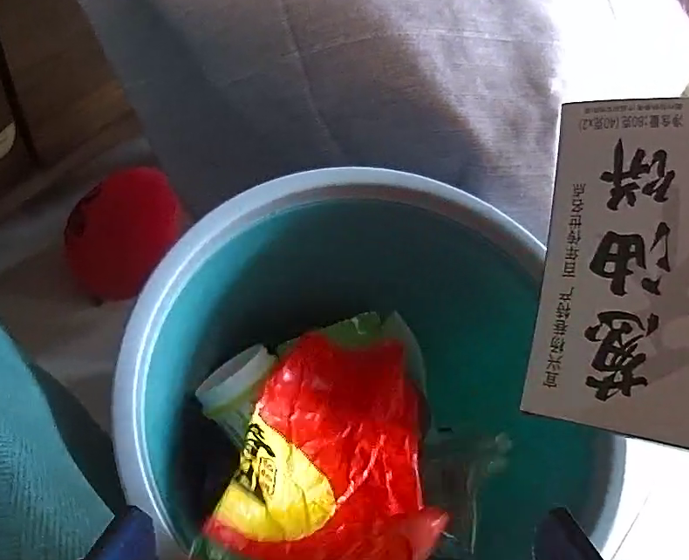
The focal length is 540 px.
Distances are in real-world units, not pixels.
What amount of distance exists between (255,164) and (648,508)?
0.739 meters

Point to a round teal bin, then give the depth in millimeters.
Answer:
(147, 365), 207 millimeters

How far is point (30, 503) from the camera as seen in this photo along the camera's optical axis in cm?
12.2

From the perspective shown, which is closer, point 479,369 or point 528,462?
point 528,462

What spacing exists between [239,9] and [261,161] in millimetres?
112

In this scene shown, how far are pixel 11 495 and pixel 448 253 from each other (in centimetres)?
24.3

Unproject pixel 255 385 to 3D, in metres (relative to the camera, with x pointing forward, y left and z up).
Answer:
(0.293, 0.050, -0.059)

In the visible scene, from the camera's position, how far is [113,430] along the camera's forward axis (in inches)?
7.20

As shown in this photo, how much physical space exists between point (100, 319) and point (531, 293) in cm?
53.8

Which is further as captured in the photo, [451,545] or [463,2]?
[463,2]

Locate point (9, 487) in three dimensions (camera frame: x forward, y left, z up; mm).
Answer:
(122, 96, -55)

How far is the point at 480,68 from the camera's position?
0.290m

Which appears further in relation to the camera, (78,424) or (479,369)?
(479,369)

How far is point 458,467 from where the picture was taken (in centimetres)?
29.7

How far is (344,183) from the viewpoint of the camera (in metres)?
0.261

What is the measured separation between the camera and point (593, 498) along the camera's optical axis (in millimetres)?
216

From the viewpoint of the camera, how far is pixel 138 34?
0.356m

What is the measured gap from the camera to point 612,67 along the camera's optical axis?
1.089 ft
